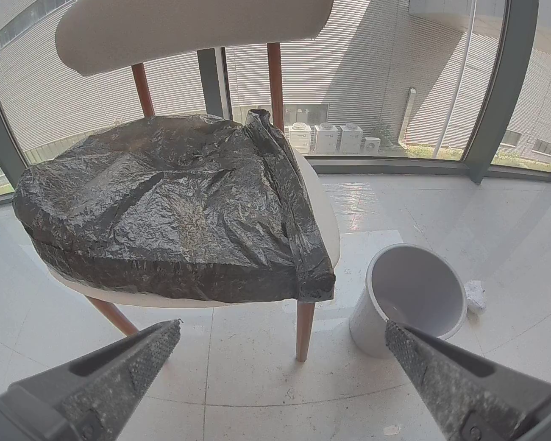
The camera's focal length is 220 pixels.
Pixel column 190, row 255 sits 172 mm from the camera.
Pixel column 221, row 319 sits 586 mm from the camera.
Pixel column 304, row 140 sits 1064 mm from the camera.
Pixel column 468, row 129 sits 1006 mm from the camera.
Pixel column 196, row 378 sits 465 mm from the camera.
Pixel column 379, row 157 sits 1124 mm from the camera.
